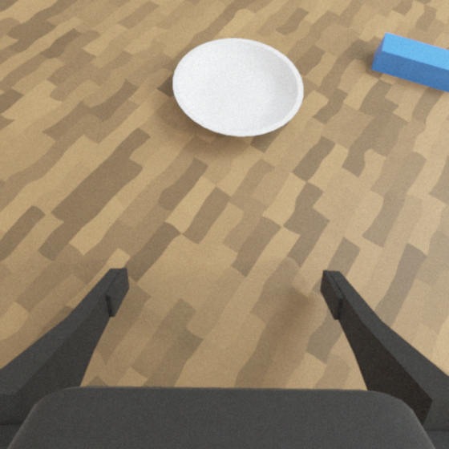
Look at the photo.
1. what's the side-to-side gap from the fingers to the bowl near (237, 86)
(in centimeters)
0.8 centimetres to the right.
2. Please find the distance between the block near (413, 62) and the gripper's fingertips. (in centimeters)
~19.1 centimetres.
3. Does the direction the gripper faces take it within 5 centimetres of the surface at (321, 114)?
No.
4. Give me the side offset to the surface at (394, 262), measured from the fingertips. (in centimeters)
8.8 centimetres to the right.
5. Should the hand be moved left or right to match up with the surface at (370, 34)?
Right.
